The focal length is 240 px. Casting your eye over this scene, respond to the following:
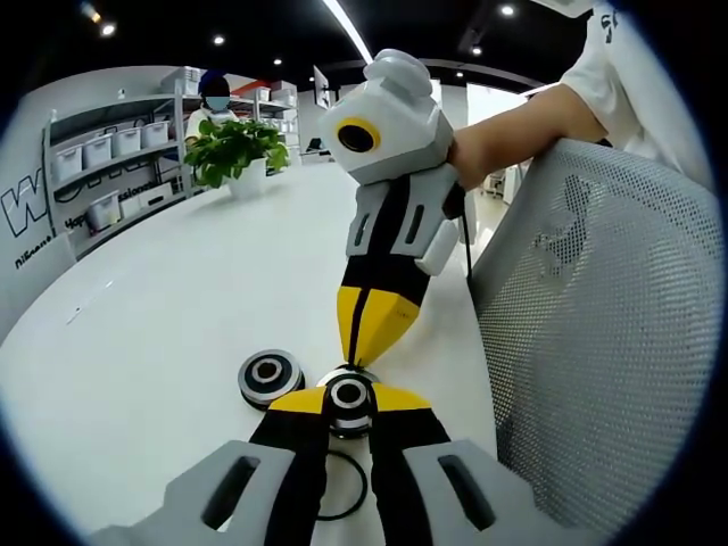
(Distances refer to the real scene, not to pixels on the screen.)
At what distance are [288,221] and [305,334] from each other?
321mm

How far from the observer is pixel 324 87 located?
5.362 feet

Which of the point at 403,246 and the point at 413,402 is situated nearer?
the point at 413,402

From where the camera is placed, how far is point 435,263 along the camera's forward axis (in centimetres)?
12.8

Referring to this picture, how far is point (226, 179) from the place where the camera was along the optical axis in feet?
2.23

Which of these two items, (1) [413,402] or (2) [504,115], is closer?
(1) [413,402]

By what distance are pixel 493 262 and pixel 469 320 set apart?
7.9 centimetres

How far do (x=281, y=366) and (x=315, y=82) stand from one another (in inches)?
83.88

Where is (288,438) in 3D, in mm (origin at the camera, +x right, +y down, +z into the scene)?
(-22, 51, 61)

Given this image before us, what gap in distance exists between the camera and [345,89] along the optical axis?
444.5cm

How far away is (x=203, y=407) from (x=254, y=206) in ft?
1.92

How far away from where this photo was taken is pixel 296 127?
4.01 metres

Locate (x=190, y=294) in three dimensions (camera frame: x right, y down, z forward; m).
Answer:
(-0.205, 0.022, 0.244)

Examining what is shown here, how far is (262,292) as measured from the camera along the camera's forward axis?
0.793ft

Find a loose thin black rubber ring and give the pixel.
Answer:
(364, 484)

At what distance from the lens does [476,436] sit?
0.10 metres

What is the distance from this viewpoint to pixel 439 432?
63 mm

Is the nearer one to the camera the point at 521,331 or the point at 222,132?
the point at 521,331
